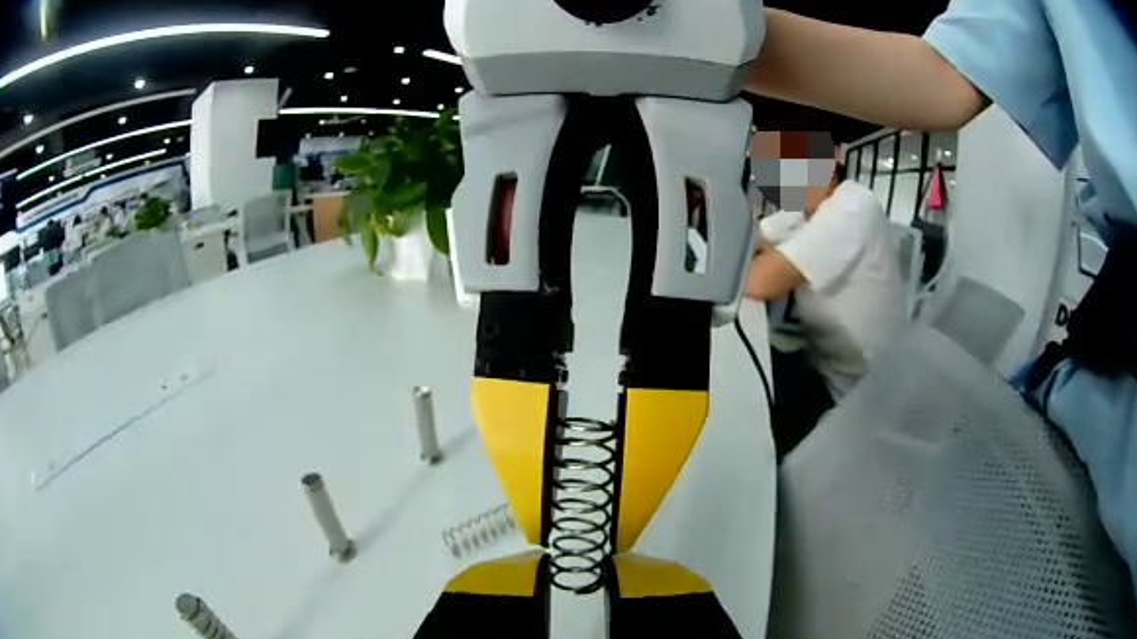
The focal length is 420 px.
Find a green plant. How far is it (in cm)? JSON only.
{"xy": [406, 171], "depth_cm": 54.1}
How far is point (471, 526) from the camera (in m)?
0.224
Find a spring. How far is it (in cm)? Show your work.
Pixel: (594, 485)
Opposite edges: (552, 503), (612, 507)
Span in the image = √((612 − 552)² + (507 − 503)²) = 60 px
Real span ≈ 1.6 cm
Depth = focal length × real span ÷ span in the image = 420 × 1.6 ÷ 60 = 11.2 cm
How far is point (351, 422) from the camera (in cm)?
31.3
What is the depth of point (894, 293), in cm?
65.0
